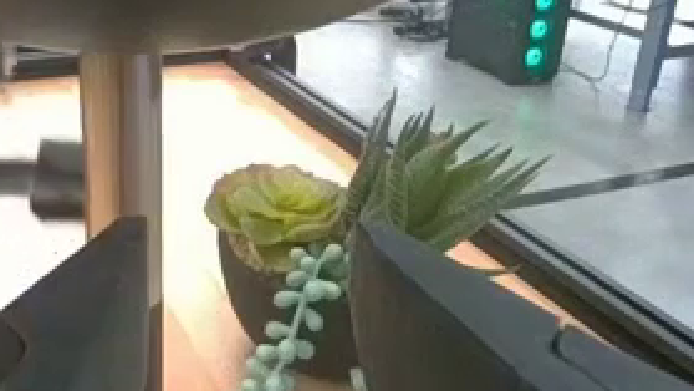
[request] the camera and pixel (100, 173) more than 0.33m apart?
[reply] No
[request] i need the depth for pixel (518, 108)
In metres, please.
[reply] 3.07
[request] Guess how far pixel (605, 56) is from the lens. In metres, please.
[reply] 3.70
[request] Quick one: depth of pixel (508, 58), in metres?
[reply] 3.36
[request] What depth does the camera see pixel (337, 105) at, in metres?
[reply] 0.71
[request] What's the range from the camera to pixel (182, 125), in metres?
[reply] 0.66
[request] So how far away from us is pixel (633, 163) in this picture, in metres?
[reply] 2.70
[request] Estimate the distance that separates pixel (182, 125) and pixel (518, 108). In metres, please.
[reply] 2.53
